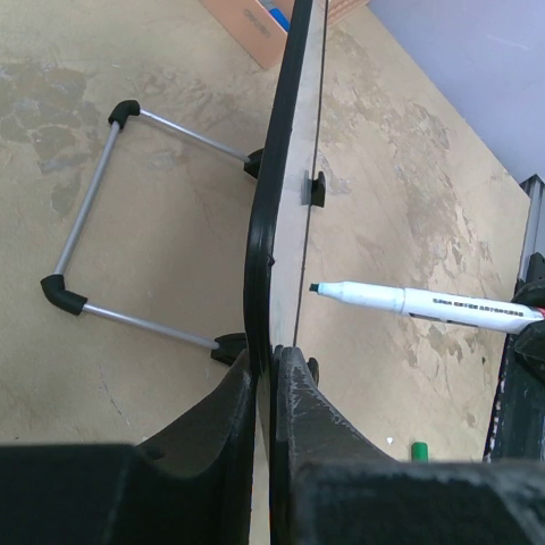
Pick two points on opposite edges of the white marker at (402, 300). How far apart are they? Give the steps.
Real size ≈ 7.6 cm
Edges: (311, 285), (534, 322)
Size in the image = √((534 - 311)² + (322 - 285)²) = 226 px
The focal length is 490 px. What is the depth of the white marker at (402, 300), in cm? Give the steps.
Depth = focal length · real size / size in the image = 490 · 7.6 / 226 = 16.5 cm
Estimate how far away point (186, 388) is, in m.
0.283
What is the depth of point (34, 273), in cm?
25.8
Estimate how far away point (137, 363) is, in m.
0.271
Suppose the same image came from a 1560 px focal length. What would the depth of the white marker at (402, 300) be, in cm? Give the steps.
Depth = focal length · real size / size in the image = 1560 · 7.6 / 226 = 52.5 cm
